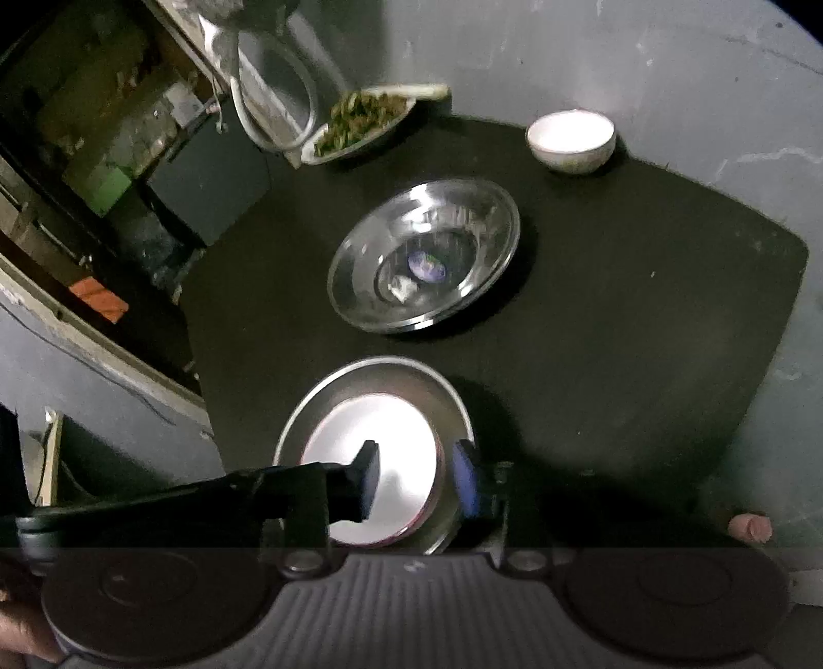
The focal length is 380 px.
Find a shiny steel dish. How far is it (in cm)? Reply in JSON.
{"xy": [463, 222], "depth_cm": 30.0}
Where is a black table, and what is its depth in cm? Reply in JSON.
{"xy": [643, 309], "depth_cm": 21.6}
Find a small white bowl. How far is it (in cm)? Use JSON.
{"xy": [571, 137], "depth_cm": 28.9}
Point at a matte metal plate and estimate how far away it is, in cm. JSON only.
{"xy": [448, 397], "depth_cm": 17.3}
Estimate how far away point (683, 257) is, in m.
0.217
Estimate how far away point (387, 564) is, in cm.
5.3
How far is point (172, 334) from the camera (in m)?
1.506
